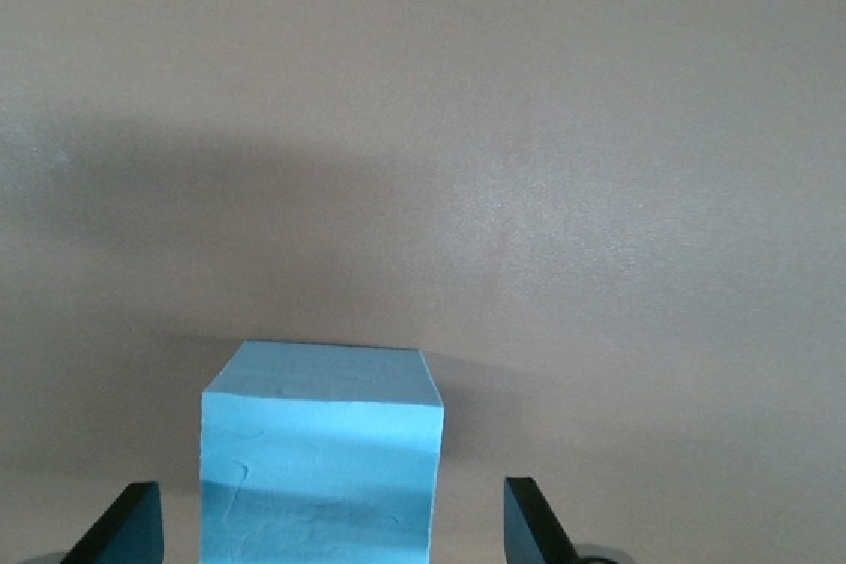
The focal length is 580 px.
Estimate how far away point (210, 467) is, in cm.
14.9
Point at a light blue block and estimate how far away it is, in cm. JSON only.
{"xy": [323, 434], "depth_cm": 14.8}
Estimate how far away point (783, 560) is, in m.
0.216
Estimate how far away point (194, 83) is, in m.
0.191
